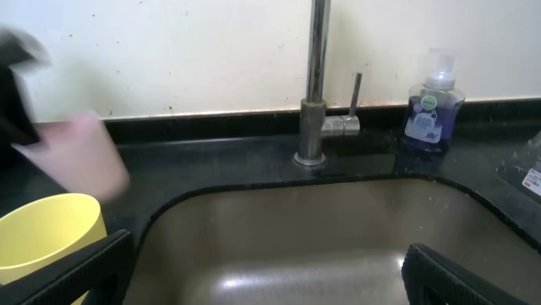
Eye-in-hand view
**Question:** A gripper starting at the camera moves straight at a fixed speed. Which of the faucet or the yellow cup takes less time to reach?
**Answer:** the yellow cup

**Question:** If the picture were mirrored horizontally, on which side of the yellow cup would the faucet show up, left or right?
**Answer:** left

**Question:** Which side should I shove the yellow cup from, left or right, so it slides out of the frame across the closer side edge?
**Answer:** right

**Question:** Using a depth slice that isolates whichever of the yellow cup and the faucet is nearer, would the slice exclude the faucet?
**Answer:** yes

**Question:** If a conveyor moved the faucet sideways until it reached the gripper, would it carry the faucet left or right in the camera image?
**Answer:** left

